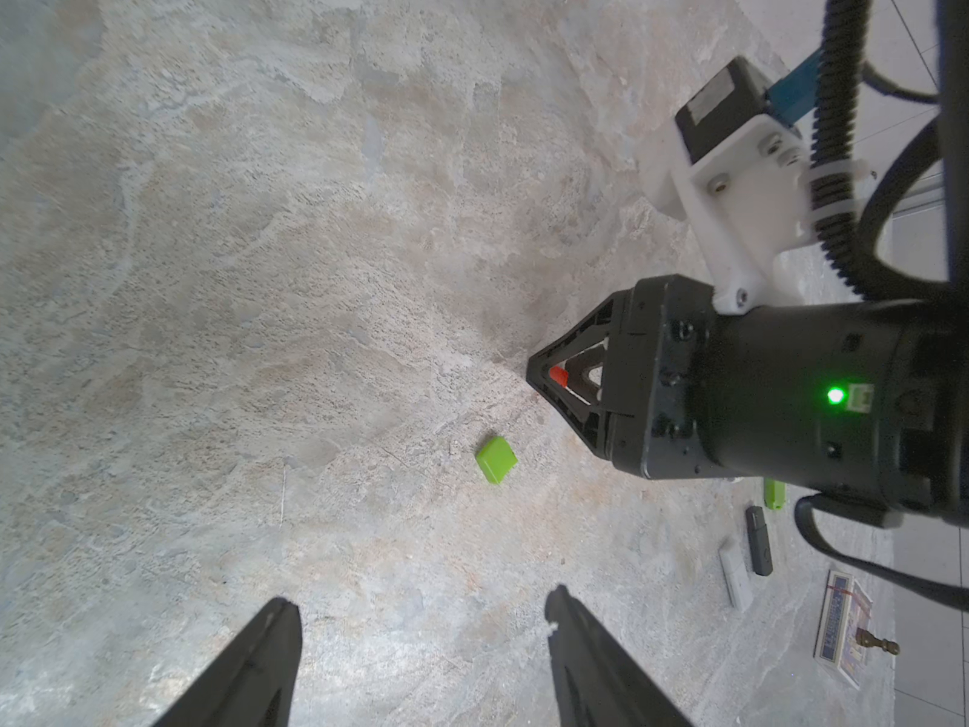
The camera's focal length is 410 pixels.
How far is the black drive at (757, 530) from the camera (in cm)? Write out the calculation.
Actual size ≈ 5.5 cm
Edges: (754, 506), (764, 575)
Apparent size = √((764 - 754)² + (575 - 506)²) = 70 px
Depth = focal length × actual size / apparent size = 410 × 5.5 / 70 = 32.2 cm
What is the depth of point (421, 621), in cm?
19.1
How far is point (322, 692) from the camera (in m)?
0.167
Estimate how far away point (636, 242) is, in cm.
28.5
